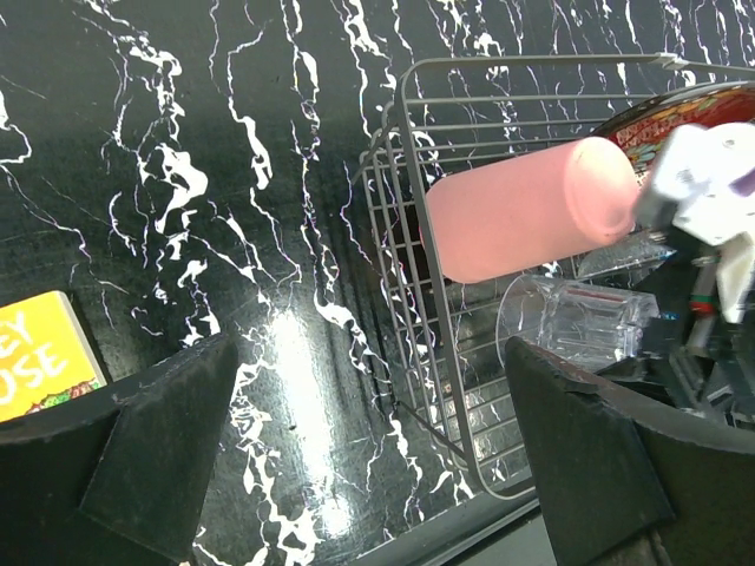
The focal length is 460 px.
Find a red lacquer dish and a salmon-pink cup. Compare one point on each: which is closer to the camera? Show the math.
Red lacquer dish: at (696, 112), depth ≈ 35.0 cm
Salmon-pink cup: at (531, 206), depth ≈ 25.7 cm
Depths: 25.7 < 35.0
Answer: salmon-pink cup
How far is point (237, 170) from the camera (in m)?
0.320
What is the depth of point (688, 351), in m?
0.214
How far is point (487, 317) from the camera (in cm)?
40.0
